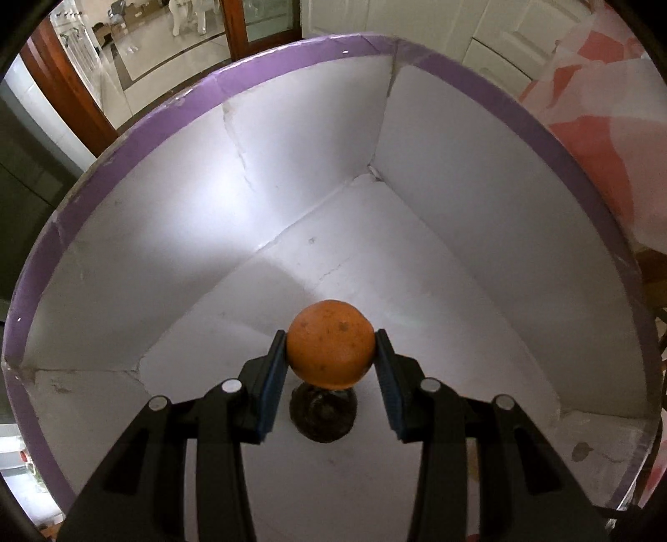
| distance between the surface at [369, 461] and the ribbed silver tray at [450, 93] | not visible |
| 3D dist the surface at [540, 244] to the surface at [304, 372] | 0.14 m |
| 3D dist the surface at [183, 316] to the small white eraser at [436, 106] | small white eraser not found |
